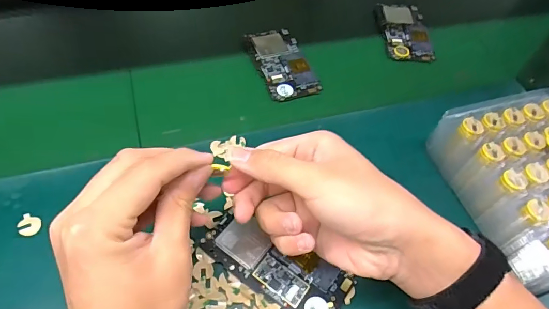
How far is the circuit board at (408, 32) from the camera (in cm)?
55.5
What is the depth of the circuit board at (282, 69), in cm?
49.6
